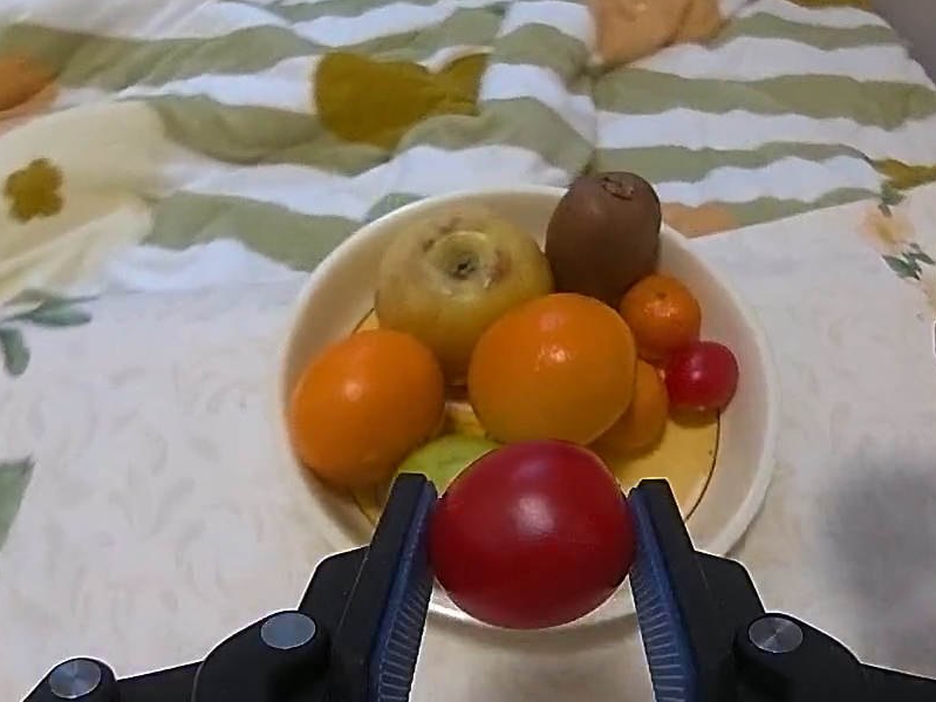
How wide does the red fruit measure in centimeters? The red fruit: about 3.1 cm.
Out of the bowl and the striped quilt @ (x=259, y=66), which is closer in? That would be the bowl.
The red fruit is how far from the camera in centimeters? It's about 10.3 cm away.
